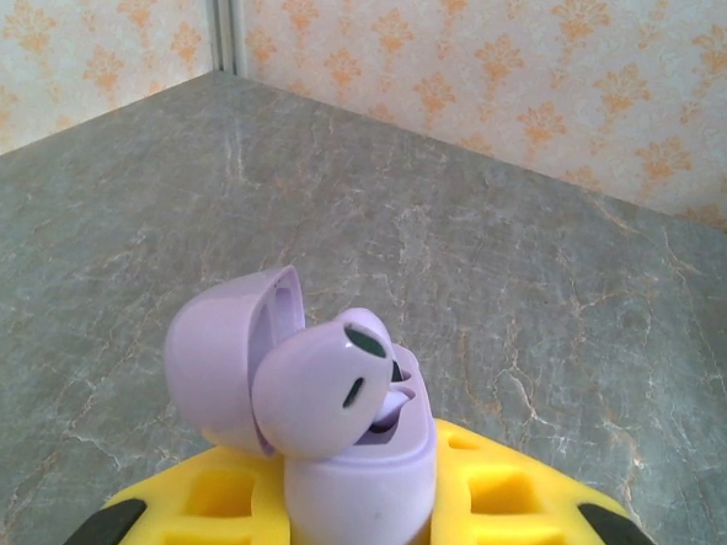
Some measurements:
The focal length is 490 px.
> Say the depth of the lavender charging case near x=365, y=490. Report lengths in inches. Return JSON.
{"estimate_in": 2.2}
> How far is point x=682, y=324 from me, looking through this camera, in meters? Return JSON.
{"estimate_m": 0.404}
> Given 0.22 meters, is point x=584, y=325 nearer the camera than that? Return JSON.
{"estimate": false}
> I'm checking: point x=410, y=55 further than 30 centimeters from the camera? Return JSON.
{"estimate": true}
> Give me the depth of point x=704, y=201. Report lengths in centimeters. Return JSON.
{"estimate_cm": 55.9}
